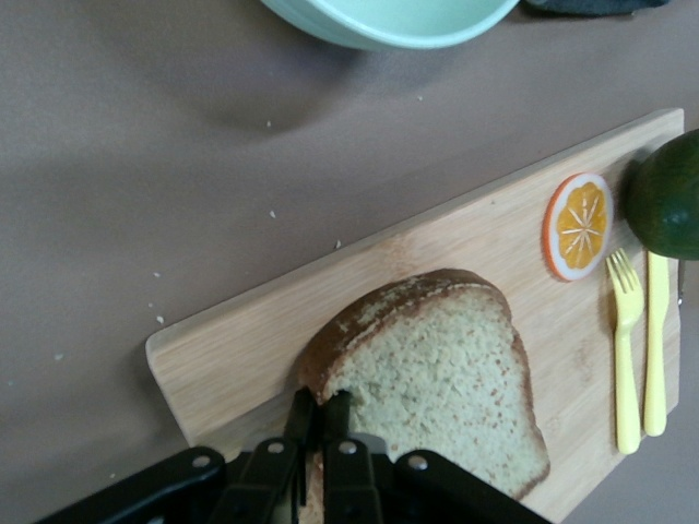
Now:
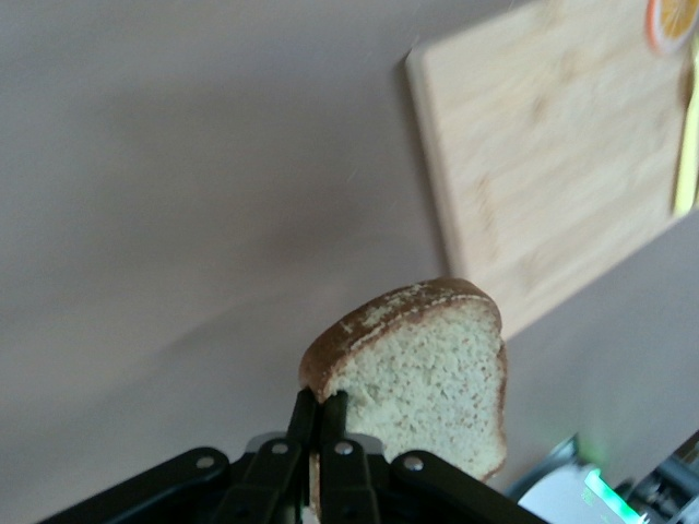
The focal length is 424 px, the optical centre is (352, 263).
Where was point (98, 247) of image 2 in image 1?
out of view
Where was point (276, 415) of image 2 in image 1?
out of view
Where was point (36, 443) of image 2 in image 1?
out of view
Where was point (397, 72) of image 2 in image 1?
[124, 372]
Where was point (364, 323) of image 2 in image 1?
moved
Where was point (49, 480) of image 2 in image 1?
out of view
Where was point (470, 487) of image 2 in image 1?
on the gripper
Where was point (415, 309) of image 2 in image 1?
moved
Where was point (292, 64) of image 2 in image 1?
out of view
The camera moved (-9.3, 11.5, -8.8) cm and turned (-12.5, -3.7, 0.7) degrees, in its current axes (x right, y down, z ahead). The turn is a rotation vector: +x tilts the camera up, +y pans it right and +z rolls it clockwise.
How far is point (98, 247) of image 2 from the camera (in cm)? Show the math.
In image 1: out of view, so can't triangulate
Depth: about 20.5 cm
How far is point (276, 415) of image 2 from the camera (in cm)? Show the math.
In image 1: out of view, so can't triangulate
Depth: about 29.1 cm
